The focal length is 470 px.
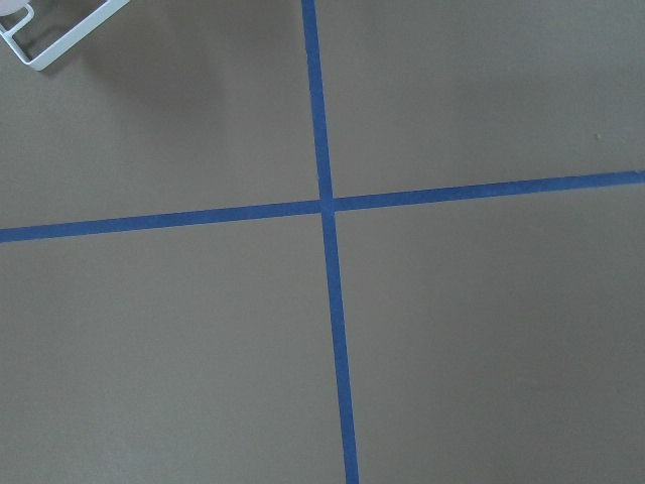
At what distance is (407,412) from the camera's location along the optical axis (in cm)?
35.5

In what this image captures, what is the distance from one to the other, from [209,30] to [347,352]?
0.26 metres

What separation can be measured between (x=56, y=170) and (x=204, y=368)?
18.4 centimetres

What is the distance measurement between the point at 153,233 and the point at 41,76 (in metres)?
0.14

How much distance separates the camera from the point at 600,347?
35.4cm

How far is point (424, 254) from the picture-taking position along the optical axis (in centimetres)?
35.1

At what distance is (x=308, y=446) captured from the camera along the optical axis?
14.03 inches

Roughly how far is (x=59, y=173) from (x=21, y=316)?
0.365 feet

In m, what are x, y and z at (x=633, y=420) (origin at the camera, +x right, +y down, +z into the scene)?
(0.237, 0.135, 0.356)

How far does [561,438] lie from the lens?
35.6 cm

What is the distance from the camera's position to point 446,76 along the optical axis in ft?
1.14

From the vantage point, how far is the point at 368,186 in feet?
1.15

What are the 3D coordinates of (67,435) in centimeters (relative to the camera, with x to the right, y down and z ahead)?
(-19.5, 14.5, 35.6)

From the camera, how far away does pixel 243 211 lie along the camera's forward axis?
0.35 m

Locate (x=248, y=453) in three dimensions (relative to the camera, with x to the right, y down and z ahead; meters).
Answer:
(-0.057, 0.159, 0.357)

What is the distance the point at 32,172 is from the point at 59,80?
72 mm

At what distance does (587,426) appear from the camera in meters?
0.36

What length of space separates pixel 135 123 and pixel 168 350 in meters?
0.17
